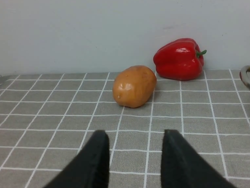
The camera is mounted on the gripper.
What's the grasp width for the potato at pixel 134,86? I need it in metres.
0.068 m
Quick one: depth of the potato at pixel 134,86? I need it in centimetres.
46.2 cm
